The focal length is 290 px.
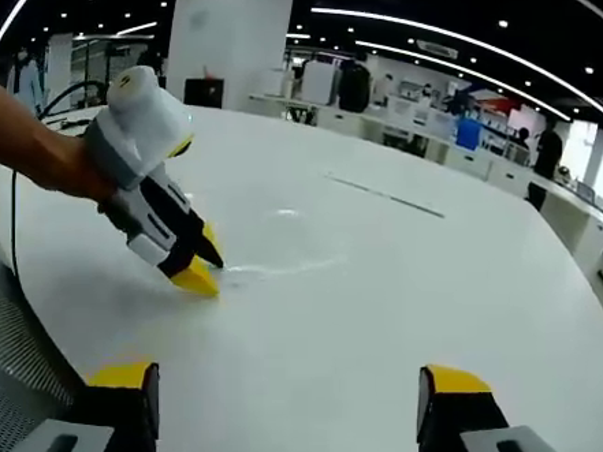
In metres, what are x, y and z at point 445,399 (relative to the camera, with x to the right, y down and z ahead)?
(0.049, 0.058, 0.076)

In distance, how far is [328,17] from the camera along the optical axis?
15.787ft

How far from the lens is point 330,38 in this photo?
16.950 ft

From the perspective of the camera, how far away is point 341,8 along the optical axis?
410.3cm

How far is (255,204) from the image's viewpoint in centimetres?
46.1

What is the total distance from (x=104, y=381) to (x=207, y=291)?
194mm

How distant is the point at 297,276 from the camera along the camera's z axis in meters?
0.32

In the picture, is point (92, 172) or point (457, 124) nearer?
point (92, 172)

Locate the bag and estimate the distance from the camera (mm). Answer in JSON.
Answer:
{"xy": [286, 261], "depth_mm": 340}

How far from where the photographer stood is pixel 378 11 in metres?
3.98

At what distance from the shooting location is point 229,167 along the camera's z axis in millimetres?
603

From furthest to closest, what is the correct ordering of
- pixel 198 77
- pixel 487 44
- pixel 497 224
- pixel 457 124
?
1. pixel 487 44
2. pixel 198 77
3. pixel 457 124
4. pixel 497 224

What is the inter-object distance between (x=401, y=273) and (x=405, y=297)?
0.152ft

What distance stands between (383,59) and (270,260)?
6369mm

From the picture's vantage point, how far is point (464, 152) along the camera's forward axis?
7.167 feet

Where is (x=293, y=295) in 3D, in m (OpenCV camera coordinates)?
(-0.008, 0.072, 0.292)

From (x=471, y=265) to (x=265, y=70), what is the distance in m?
2.99

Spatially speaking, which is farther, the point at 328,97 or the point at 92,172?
the point at 328,97
